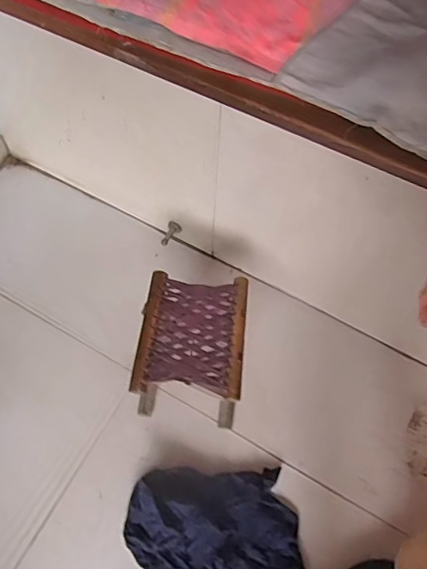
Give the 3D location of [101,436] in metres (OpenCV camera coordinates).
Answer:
(-0.269, 0.357, 1.237)

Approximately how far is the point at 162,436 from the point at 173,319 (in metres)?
0.32

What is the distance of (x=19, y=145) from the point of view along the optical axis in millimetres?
1541

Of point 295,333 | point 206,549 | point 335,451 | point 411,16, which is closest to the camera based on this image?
point 411,16

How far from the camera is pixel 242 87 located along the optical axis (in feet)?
2.82

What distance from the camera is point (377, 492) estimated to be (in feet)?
3.98

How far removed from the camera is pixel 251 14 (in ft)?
2.98

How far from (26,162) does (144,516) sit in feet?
3.69

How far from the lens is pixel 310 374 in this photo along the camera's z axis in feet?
4.43

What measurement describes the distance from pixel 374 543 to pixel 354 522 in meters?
0.06

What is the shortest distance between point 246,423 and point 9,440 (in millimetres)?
595

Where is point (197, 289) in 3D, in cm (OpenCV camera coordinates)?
(-3.7, 0.8, 114.3)

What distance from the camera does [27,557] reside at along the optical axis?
1.12 meters

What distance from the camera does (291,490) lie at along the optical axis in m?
1.21

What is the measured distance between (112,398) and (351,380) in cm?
62.5

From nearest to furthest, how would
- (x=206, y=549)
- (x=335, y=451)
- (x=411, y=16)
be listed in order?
(x=411, y=16) < (x=206, y=549) < (x=335, y=451)

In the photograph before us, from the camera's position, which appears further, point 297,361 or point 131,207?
point 131,207

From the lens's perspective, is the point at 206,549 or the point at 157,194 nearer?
the point at 206,549

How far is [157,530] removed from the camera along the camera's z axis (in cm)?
110.9

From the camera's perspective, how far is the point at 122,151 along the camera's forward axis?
1266 mm

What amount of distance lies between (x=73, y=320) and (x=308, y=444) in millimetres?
699

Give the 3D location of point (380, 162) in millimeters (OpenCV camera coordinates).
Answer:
(286, -210, 814)

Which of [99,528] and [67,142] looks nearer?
[99,528]
